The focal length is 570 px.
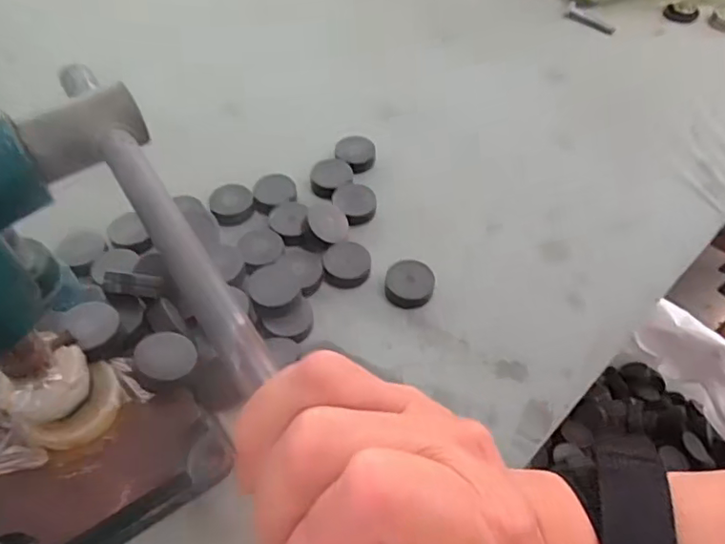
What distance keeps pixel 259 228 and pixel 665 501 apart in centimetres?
30.7

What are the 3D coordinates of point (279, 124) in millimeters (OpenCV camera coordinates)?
(-75, -134, 516)

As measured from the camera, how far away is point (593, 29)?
598 millimetres

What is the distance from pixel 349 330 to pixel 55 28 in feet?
1.59

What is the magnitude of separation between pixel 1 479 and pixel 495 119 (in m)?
0.44

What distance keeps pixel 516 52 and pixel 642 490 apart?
48.1 centimetres

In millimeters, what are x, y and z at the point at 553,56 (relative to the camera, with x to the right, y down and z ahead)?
(186, -210, 566)

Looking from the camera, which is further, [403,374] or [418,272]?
[418,272]

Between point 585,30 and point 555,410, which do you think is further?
point 585,30

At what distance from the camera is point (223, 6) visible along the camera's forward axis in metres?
0.66

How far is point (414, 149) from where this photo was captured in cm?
47.8

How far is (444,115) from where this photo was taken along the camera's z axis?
0.51m

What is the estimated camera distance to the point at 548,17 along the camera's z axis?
1.982 ft

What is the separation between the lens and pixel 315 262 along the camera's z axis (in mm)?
393

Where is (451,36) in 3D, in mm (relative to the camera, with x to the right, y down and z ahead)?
(91, -241, 590)

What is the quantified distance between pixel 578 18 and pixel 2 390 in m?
0.61

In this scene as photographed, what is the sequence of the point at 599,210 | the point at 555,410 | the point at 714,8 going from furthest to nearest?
the point at 714,8 → the point at 599,210 → the point at 555,410

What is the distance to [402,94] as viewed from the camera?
532mm

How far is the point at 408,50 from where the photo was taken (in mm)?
581

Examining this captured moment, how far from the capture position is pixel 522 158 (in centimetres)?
47.1

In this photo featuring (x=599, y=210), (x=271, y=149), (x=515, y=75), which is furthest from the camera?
(x=515, y=75)

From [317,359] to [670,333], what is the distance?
55.4 cm

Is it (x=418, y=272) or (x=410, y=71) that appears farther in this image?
(x=410, y=71)
